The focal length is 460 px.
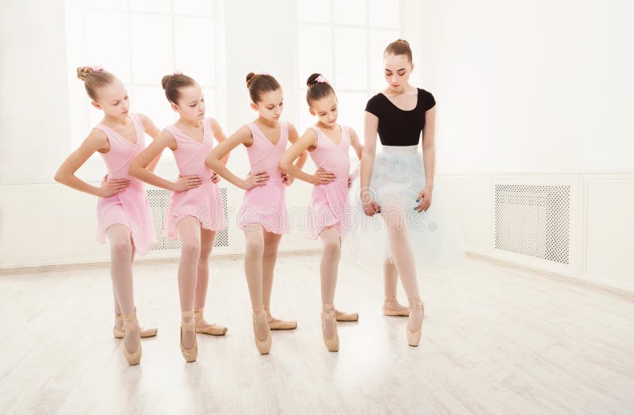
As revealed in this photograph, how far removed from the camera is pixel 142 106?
401 centimetres

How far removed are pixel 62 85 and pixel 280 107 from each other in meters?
2.55

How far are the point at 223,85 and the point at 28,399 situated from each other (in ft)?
10.2

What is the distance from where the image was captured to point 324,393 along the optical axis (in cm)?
146

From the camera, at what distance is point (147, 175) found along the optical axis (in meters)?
1.80

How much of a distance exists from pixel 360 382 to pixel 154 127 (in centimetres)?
138

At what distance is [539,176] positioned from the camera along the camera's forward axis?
311 cm

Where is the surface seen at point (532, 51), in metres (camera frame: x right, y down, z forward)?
(1.53, -1.11, 3.25)

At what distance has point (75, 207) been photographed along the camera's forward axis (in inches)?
143

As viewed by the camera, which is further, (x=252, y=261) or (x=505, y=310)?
(x=505, y=310)

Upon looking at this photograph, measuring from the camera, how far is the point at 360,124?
4.62 meters

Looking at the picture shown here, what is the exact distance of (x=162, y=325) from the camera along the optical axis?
2229 millimetres

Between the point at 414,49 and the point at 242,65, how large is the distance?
1777 mm

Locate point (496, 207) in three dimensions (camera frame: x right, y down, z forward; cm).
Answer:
(140, 0, 359)

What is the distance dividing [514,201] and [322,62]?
7.11 ft

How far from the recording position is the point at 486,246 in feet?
12.2

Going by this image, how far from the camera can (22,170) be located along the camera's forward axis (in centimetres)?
355

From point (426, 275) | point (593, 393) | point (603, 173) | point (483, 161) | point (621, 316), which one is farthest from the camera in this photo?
point (483, 161)

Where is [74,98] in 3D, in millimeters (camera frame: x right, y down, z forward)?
(-2029, -913, 3842)

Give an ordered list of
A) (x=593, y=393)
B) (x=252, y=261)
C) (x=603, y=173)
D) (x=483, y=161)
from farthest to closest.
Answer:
(x=483, y=161), (x=603, y=173), (x=252, y=261), (x=593, y=393)

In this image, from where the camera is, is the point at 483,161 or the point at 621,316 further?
the point at 483,161

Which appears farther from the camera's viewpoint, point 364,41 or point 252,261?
point 364,41

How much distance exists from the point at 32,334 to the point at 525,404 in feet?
6.78
